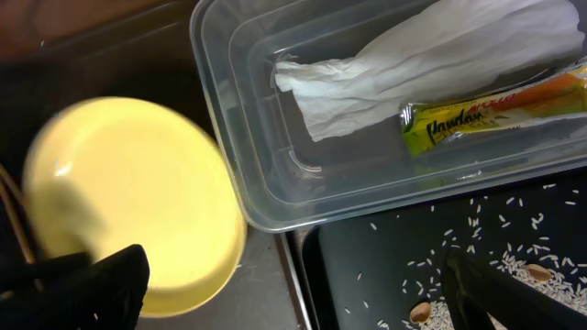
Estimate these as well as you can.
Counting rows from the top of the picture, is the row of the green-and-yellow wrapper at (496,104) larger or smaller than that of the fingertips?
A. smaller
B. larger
A. smaller
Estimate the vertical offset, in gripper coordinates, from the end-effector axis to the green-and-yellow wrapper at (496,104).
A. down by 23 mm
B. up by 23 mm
B. up by 23 mm
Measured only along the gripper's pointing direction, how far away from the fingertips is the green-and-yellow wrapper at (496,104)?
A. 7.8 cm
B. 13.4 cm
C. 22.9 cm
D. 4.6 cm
B. 13.4 cm
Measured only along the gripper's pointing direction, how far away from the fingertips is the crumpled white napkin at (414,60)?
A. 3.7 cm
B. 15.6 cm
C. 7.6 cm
B. 15.6 cm
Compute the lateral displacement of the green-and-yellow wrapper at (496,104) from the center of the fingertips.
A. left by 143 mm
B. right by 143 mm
B. right by 143 mm
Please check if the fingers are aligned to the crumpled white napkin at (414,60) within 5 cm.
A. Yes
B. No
B. No
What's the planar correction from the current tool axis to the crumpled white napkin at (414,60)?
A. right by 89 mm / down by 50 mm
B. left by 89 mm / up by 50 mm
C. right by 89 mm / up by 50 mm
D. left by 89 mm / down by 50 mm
C. right by 89 mm / up by 50 mm
